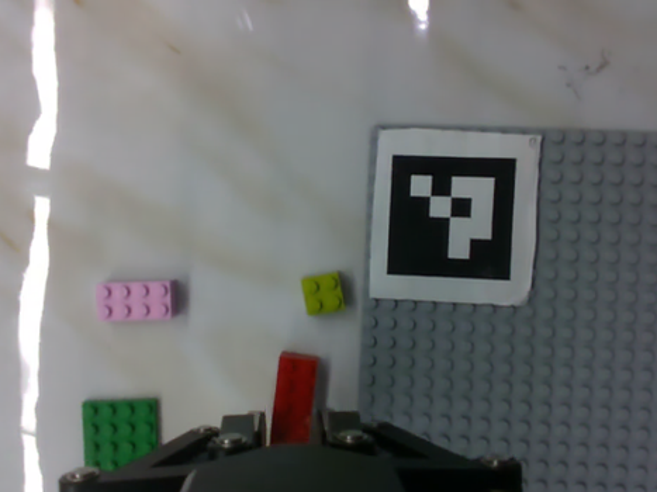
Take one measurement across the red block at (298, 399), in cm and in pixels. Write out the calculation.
Real size ≈ 1.6 cm
Edges: (274, 397), (312, 401)
Apparent size = √((312 − 274)² + (401 − 397)²) = 38 px
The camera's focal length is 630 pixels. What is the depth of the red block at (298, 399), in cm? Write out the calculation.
Depth = focal length × real size / apparent size = 630 × 1.6 / 38 = 26.5 cm
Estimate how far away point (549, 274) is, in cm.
26.2
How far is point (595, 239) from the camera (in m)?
0.260
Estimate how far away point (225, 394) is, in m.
0.275
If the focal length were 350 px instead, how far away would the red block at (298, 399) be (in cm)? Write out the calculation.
Depth = focal length × real size / apparent size = 350 × 1.6 / 38 = 14.7 cm
